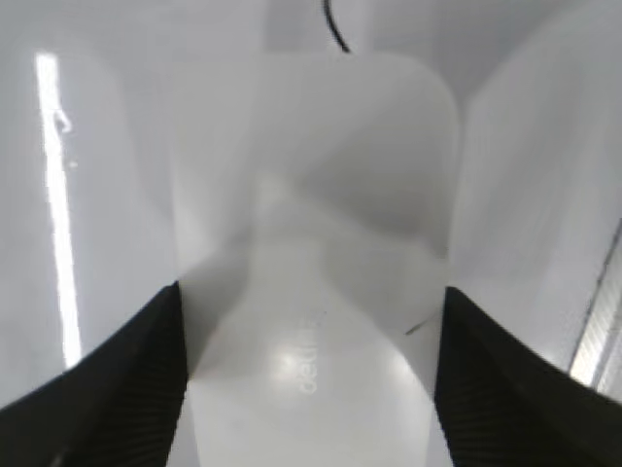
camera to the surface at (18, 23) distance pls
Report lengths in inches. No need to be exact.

7 inches.

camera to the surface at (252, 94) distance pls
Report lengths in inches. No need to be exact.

4 inches.

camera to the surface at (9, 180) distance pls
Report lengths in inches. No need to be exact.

8 inches.

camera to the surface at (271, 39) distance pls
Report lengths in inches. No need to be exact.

7 inches.

